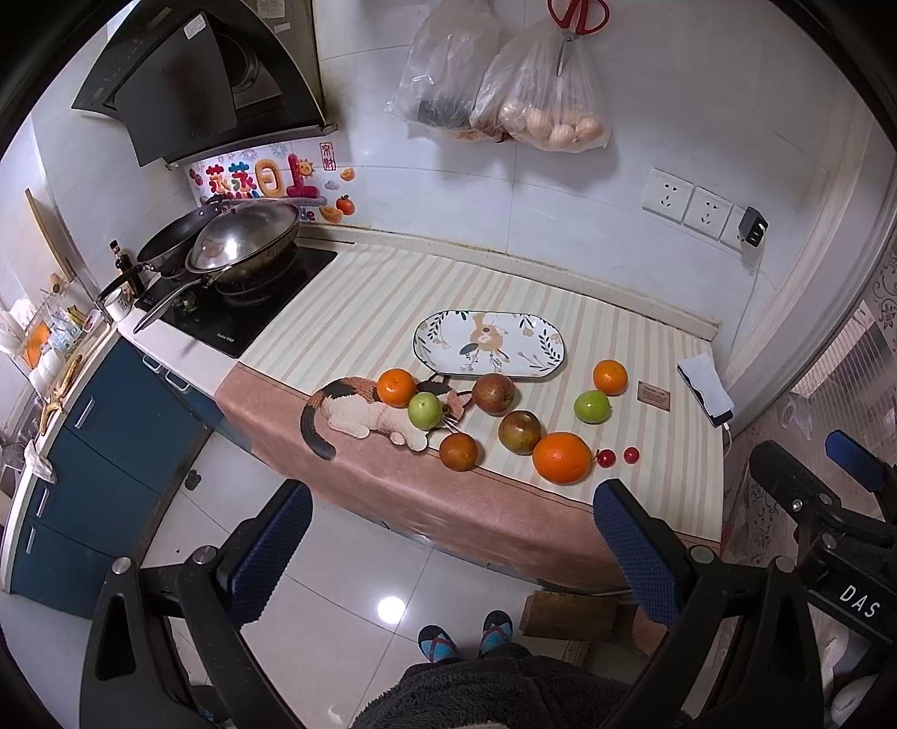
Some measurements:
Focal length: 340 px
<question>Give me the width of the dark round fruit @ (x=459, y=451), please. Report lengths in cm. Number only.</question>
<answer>5.6</answer>
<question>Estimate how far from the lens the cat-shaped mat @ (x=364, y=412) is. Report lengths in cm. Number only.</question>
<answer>56.8</answer>
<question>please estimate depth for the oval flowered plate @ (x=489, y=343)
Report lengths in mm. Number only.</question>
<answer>650</answer>
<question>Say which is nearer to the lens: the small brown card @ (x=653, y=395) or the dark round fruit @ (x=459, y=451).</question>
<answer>dark round fruit</answer>
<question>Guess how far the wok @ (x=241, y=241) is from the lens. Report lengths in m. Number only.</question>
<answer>0.623</answer>
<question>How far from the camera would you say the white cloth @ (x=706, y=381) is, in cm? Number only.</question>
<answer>58.0</answer>
